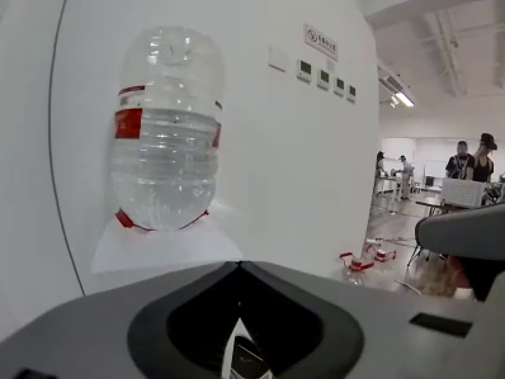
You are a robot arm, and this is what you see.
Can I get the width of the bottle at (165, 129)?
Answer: about 21.8 cm
